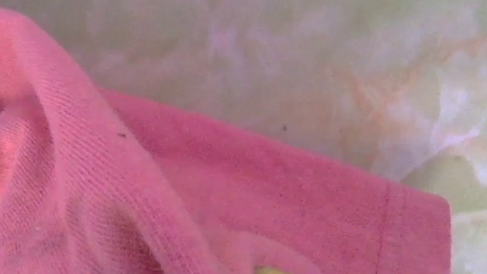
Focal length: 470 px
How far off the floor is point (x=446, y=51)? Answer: 0.0 cm
